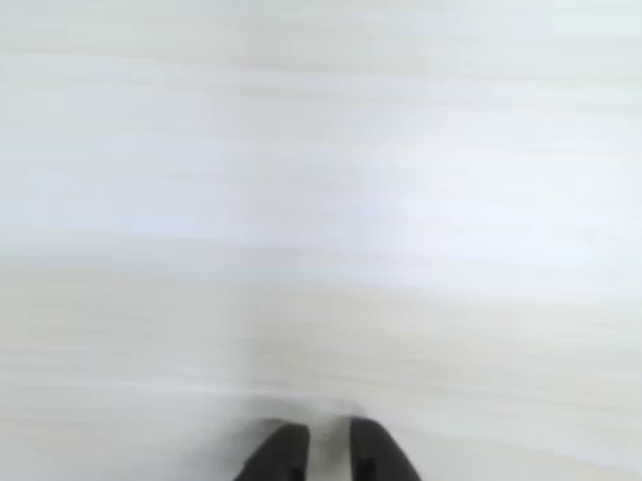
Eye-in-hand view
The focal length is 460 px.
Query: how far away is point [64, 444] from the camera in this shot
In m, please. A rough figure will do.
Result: 0.11 m
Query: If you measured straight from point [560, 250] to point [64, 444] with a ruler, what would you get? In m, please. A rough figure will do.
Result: 0.13 m
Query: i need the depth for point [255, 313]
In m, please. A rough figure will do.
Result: 0.11 m
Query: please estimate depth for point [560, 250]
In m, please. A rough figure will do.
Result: 0.12 m
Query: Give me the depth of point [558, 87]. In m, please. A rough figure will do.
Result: 0.12 m
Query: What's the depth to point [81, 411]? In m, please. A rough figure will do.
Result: 0.11 m
